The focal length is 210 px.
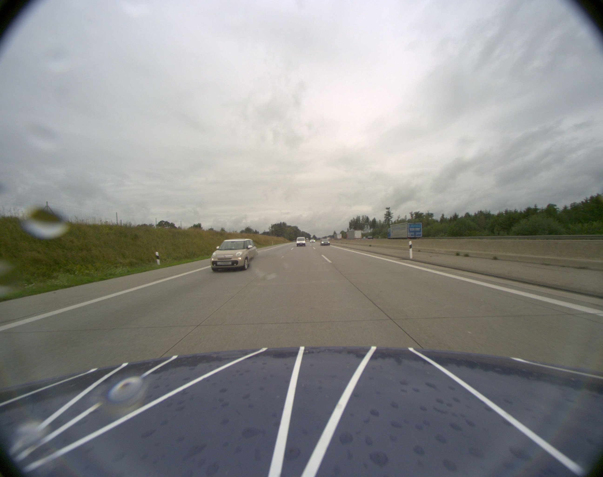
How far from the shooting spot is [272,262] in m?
14.9

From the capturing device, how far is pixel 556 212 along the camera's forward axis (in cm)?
4854

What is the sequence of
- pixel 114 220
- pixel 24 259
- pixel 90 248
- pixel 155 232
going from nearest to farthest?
pixel 24 259
pixel 90 248
pixel 114 220
pixel 155 232

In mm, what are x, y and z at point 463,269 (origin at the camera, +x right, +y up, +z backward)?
(6943, -1244, -9143)

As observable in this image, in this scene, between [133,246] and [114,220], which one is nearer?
[133,246]

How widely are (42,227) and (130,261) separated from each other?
189 inches

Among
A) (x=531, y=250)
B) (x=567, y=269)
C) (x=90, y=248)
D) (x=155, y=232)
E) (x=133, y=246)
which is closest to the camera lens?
(x=567, y=269)

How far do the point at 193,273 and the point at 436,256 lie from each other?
14.2 meters

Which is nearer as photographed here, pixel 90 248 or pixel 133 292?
pixel 133 292

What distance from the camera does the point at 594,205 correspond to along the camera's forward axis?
46.7 meters

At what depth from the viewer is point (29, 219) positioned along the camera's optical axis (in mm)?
13146

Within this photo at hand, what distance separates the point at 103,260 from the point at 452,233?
78.3 m

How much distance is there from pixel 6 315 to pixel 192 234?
25.0 metres

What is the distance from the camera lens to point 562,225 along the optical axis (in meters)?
46.6

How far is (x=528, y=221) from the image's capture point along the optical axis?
44.8 metres

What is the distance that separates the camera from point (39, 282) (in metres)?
9.80

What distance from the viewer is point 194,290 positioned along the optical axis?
23.9ft

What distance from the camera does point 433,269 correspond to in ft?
32.4

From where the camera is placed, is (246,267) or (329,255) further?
(329,255)

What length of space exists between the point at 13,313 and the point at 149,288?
10.1 ft

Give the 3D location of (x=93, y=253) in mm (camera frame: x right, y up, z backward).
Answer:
(-13478, -835, -13620)

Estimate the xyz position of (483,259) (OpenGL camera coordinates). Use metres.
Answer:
(8.75, -0.88, -10.26)

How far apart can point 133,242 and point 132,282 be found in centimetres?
1091
